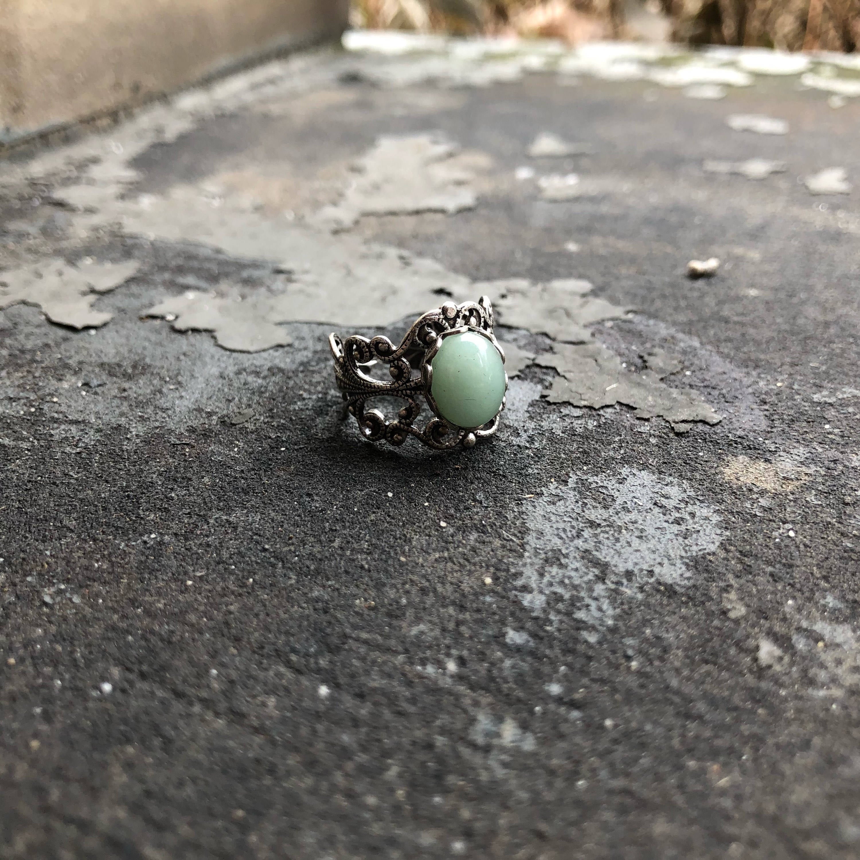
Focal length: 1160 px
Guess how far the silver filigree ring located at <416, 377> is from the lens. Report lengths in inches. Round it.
6 inches.
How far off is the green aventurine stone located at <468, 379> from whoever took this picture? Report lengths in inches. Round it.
5 inches.
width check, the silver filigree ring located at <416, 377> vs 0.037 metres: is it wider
No.
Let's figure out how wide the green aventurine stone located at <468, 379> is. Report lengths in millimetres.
9 millimetres.
